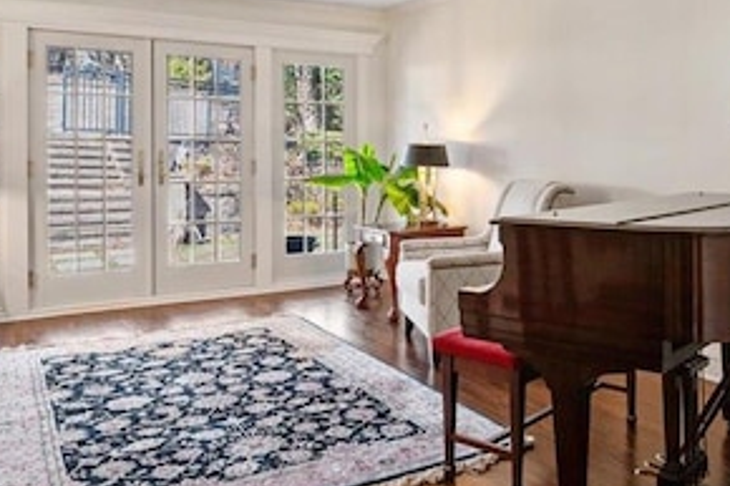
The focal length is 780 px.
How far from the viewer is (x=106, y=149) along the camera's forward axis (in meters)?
6.00

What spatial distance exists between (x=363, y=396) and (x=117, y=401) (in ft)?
3.67

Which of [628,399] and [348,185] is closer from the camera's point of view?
[628,399]

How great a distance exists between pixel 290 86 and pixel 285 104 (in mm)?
155

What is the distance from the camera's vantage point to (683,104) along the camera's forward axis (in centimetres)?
374

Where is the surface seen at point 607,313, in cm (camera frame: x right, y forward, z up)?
(64, 201, -18)

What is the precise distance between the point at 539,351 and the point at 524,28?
3297mm

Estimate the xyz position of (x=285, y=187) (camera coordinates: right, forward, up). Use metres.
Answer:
(-0.62, 6.58, 0.48)

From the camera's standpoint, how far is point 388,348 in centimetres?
463

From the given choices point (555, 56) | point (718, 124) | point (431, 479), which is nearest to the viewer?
point (431, 479)

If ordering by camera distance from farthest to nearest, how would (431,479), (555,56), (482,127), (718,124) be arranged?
(482,127), (555,56), (718,124), (431,479)

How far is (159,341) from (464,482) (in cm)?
267

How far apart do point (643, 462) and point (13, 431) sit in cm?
253

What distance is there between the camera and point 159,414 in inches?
144

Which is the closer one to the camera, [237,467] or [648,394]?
[237,467]

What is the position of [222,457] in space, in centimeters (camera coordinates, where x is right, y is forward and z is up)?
(-51, 315, -78)

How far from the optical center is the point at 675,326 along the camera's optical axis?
1895mm

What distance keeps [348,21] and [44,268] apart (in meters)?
2.96

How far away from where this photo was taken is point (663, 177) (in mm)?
3904

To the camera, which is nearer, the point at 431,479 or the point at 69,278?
the point at 431,479

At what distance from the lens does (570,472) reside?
2.22 metres

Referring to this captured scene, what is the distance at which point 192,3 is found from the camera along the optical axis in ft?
19.8

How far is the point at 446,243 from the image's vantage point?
496cm
